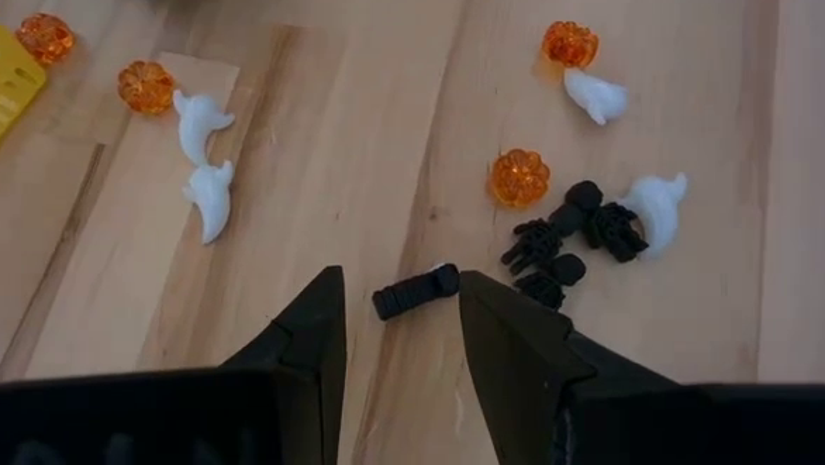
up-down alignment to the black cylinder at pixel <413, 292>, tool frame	down: 1.2 in
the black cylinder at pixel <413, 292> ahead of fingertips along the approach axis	2.1 in
